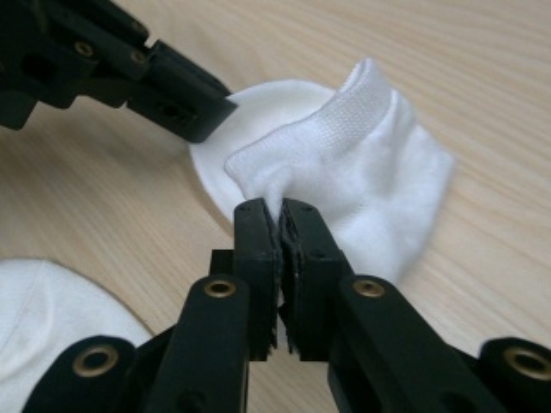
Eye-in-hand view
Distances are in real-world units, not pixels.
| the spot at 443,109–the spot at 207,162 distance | 11.5 cm |
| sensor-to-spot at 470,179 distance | 16.6 cm |
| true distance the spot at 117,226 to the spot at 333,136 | 9.6 cm |
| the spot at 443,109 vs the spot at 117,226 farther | The spot at 443,109 |
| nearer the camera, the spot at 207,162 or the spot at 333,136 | The spot at 333,136 |
